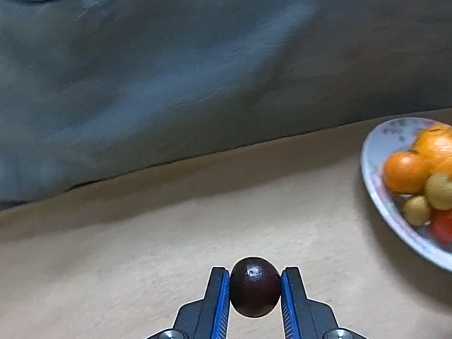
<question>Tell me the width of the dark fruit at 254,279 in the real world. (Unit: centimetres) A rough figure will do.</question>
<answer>2 centimetres</answer>
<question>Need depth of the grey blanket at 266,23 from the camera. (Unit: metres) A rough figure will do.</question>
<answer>0.18 metres</answer>
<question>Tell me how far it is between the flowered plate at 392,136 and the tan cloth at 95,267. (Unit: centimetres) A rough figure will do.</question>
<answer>27 centimetres</answer>
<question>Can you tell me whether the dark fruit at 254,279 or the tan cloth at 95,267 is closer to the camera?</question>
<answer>The dark fruit</answer>
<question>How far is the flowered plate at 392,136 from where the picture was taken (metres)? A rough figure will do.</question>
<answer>0.28 metres</answer>
